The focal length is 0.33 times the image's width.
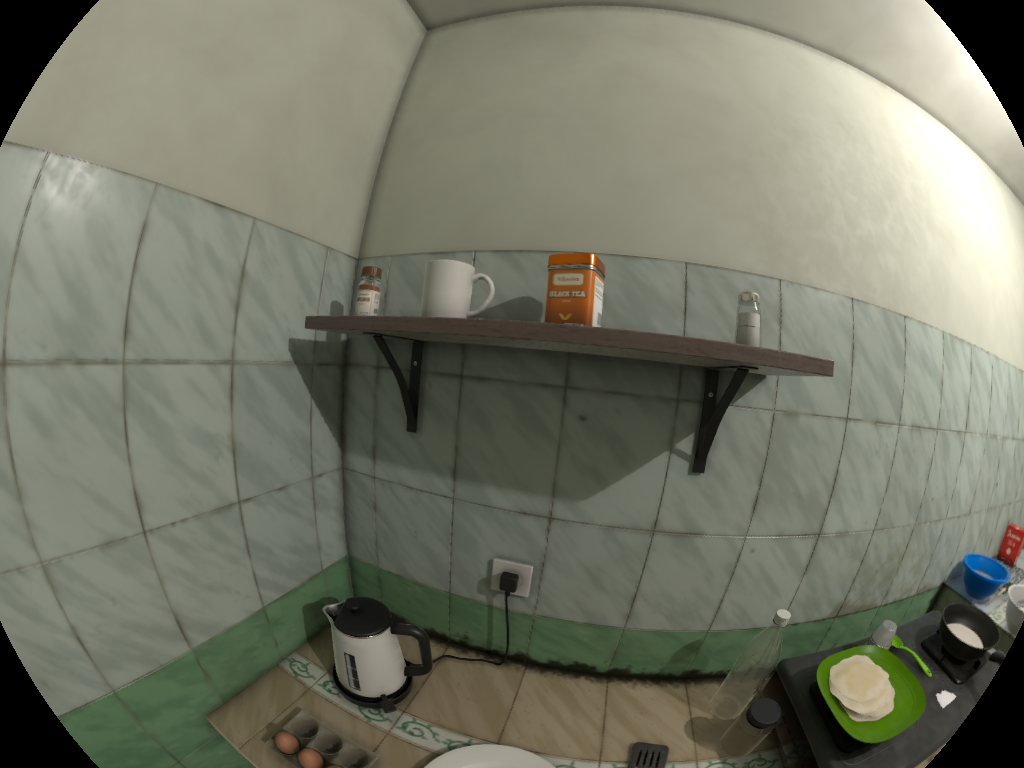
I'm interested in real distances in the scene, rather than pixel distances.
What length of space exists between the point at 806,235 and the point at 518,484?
778 mm

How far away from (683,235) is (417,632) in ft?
2.910

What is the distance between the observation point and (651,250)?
548 mm

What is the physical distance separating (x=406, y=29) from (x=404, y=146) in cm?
47.6

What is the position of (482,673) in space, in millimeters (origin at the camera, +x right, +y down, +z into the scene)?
(-68, 671, 585)

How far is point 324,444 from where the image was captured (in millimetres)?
672

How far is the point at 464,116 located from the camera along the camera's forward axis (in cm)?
63.2

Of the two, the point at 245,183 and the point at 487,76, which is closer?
the point at 245,183

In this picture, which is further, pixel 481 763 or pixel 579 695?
pixel 579 695

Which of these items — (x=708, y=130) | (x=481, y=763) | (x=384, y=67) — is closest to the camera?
(x=481, y=763)

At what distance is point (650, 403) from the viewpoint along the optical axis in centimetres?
55.7

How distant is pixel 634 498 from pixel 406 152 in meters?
0.919

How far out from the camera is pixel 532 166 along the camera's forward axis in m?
0.597

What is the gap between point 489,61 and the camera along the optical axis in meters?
0.611

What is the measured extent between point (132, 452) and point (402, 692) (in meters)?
0.662

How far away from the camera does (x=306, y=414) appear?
0.614m

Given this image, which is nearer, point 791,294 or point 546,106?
point 791,294

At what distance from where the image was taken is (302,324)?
578 mm

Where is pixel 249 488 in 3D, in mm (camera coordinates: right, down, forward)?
(-477, 190, 469)

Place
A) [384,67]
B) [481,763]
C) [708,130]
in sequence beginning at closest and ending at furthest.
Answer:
[481,763] < [708,130] < [384,67]

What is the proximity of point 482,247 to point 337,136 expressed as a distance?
43.4cm

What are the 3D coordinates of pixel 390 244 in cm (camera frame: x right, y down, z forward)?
(-27.2, -31.2, 68.4)

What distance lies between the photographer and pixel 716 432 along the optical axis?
1.726 feet
